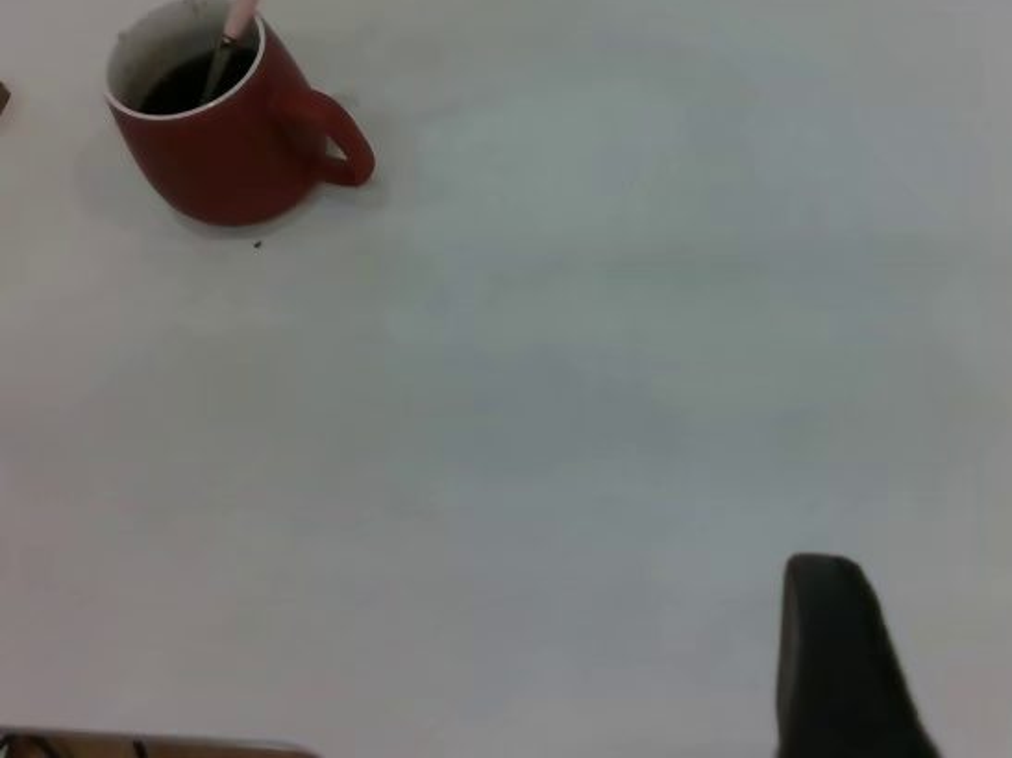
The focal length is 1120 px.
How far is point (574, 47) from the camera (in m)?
0.635
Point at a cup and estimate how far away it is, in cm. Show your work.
Pixel: (241, 158)
Endpoints: (153, 187), (293, 62)
Apparent size = sqrt((293 - 153)^2 + (187 - 62)^2) = 188 px
True size: about 9.6 cm
Depth = focal length * true size / apparent size = 1120 * 9.6 / 188 = 57.2 cm
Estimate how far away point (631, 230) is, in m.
0.571
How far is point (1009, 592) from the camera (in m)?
0.468
